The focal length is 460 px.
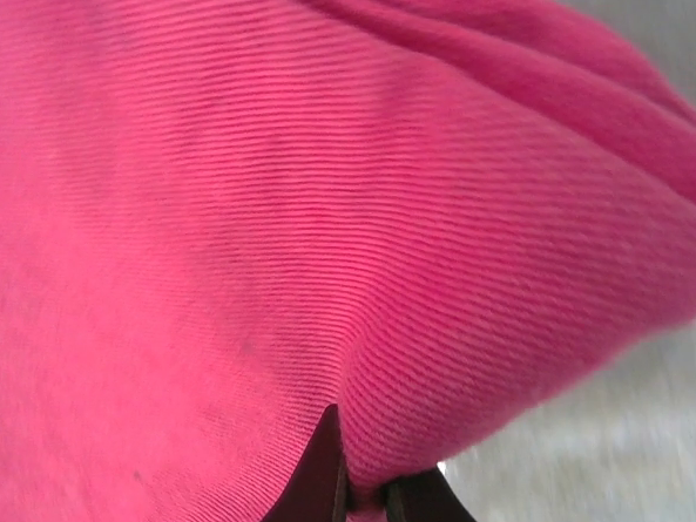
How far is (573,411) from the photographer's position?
101 mm

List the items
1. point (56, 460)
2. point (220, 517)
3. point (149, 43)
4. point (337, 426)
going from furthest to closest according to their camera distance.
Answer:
1. point (56, 460)
2. point (220, 517)
3. point (149, 43)
4. point (337, 426)

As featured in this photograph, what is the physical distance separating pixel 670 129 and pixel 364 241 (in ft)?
0.192

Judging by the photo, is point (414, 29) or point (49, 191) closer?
point (414, 29)

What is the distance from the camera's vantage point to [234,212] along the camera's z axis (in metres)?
0.110

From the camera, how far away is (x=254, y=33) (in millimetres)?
94

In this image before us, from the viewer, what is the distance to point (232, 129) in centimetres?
10.3

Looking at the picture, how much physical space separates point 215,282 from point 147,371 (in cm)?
4.2

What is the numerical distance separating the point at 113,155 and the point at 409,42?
3.15 inches

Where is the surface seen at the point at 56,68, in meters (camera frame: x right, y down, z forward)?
(-0.075, -0.049, 0.118)

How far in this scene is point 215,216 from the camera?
0.369 ft

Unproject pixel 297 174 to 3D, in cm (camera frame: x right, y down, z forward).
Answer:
(-1.1, -1.9, 10.0)

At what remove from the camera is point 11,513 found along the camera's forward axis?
6.61 inches

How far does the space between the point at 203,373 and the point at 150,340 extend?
2.0 cm

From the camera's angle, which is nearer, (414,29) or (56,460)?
(414,29)

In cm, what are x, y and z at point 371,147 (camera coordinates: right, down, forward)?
(0.5, -2.3, 9.3)

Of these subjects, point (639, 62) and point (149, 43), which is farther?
point (149, 43)

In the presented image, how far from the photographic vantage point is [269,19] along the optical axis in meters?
0.092

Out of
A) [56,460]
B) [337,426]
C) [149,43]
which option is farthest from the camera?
[56,460]

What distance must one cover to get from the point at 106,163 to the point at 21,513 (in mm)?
135

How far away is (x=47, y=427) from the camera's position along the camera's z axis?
0.527 feet

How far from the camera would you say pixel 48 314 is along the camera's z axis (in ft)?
0.486
